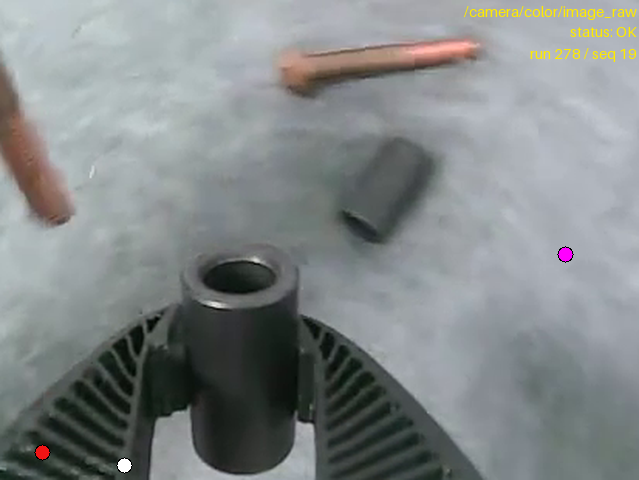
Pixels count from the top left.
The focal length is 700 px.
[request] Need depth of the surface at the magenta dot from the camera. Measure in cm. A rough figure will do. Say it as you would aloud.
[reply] twenty-three centimetres
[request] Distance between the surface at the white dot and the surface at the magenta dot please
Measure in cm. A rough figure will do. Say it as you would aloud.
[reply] eighteen centimetres
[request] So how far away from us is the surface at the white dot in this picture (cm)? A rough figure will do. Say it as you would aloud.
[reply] nine centimetres
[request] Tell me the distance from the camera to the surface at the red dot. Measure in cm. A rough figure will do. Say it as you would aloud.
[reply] nine centimetres
